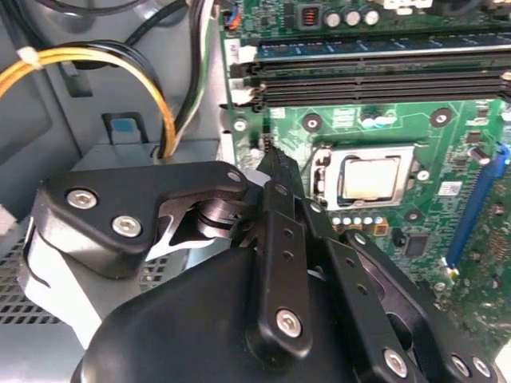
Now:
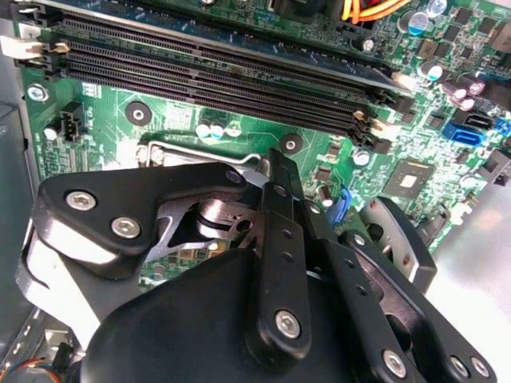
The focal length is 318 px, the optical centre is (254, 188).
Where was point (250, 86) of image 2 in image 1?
[402, 78]
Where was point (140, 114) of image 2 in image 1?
[314, 123]
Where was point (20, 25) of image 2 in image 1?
[230, 80]
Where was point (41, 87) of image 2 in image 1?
[242, 120]
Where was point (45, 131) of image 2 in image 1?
[251, 151]
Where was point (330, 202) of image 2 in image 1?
[487, 160]
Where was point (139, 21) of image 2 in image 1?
[336, 53]
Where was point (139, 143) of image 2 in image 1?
[312, 146]
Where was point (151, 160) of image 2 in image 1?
[323, 157]
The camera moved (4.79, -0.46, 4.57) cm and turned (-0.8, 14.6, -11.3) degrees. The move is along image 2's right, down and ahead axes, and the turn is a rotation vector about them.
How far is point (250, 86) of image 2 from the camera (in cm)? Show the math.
In image 1: (402, 78)
Lens distortion: small
With the camera's turn undone = (402, 78) rotated by (0.8, -14.6, 11.3) degrees = (330, 104)
Shift in x = 330 − 250 = 80 px
Pixels from centre = 330 − 254 = 76 px
Depth = (focal length × move right − pixels from centre × move ahead) / shift = (318 × 4.79 − 76 × 4.57) / 80 = (1523.22 − 347.32) / 80 = 1175.9 / 80 = 14.7 cm
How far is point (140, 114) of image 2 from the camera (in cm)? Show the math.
In image 1: (314, 123)
Lens distortion: small
With the camera's turn undone = (314, 123) rotated by (0.8, -14.6, 11.3) degrees = (245, 125)
Shift in x = 245 − 140 = 105 px
Pixels from centre = 245 − 254 = -9 px
Depth = (focal length × move right − pixels from centre × move ahead) / shift = (318 × 4.79 − (-9) × 4.57) / 105 = (1523.22 − (-41.13)) / 105 = 1564.35 / 105 = 14.9 cm
